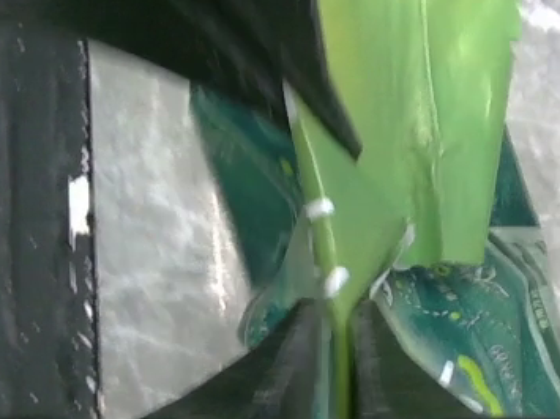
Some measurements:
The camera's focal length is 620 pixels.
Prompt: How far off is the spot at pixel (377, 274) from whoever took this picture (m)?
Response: 0.148 meters, roughly.

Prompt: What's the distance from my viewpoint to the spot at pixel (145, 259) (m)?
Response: 0.339 meters from the camera.

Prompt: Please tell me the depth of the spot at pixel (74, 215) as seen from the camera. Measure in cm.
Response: The depth is 35.1 centimeters.

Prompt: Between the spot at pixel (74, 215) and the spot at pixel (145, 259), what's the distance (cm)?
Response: Roughly 4.8 centimeters.

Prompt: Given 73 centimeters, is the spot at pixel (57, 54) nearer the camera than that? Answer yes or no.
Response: Yes

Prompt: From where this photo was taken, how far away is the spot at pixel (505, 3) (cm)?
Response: Estimated at 19.4 centimeters.

